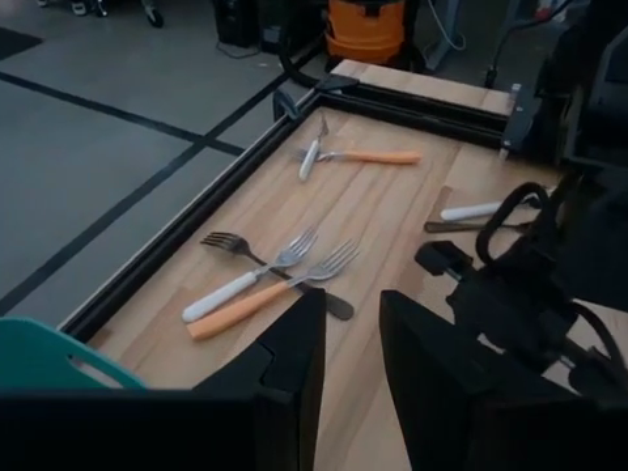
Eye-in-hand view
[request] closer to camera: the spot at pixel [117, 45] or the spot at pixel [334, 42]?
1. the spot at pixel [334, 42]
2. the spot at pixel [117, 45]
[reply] 1. the spot at pixel [334, 42]
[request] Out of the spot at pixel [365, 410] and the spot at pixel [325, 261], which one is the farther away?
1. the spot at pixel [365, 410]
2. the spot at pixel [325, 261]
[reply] 2. the spot at pixel [325, 261]
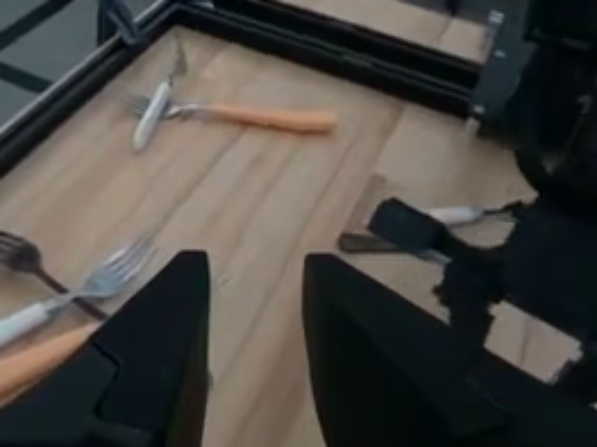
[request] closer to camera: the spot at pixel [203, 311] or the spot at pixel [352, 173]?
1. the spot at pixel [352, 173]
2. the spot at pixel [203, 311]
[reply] 2. the spot at pixel [203, 311]
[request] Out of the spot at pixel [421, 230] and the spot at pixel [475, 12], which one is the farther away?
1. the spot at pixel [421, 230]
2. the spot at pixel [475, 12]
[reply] 2. the spot at pixel [475, 12]
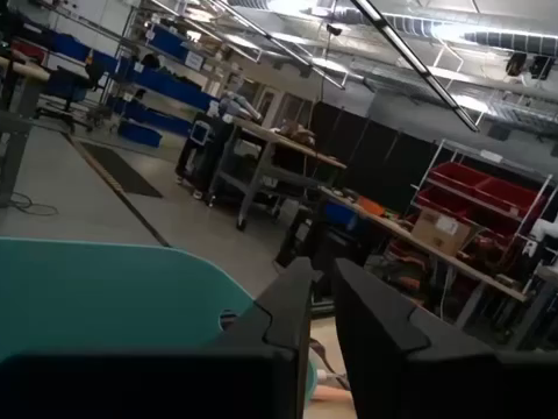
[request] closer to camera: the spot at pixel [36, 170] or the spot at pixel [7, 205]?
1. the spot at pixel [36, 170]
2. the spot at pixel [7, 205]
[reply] 2. the spot at pixel [7, 205]
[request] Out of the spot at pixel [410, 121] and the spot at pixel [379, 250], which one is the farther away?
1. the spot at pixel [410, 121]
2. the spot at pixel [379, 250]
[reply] 1. the spot at pixel [410, 121]
